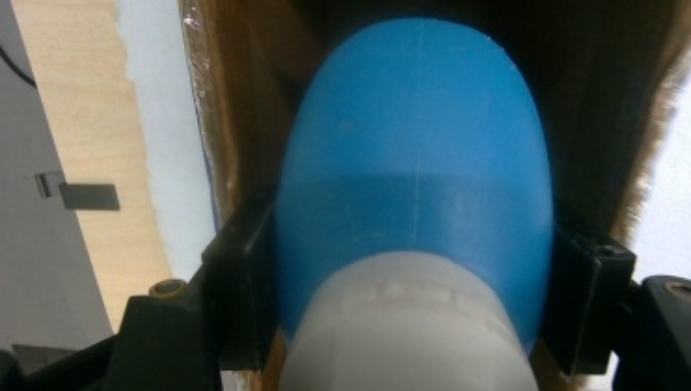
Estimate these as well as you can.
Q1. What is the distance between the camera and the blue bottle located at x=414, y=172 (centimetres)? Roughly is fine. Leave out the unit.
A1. 7

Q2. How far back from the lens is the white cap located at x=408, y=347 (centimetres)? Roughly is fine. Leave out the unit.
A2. 5

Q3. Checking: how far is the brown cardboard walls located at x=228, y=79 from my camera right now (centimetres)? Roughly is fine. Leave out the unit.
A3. 9

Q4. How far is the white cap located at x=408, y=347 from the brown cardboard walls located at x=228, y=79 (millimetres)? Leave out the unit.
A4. 68

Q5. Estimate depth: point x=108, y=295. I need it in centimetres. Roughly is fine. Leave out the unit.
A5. 35

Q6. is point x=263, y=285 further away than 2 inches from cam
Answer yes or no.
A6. Yes

